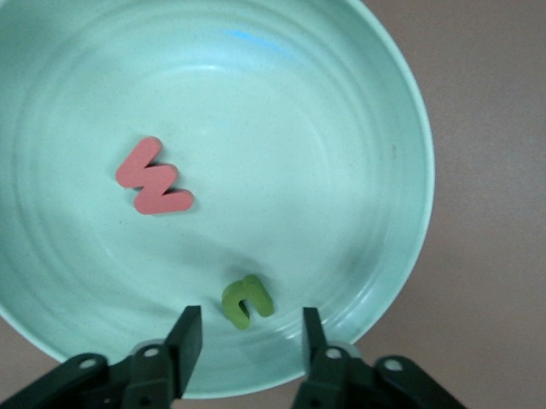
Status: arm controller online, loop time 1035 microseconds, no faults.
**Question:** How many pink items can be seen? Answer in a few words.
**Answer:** Just one

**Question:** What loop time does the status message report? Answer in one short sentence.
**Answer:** The reported loop time is 1035 microseconds.

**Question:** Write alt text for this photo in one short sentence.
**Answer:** A black gripper reaches over a pale turquoise dish holding a pink letter-shaped piece and a green one.

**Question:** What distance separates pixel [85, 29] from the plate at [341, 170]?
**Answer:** Approximately 0.121 m

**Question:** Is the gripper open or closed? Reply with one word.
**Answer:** Open

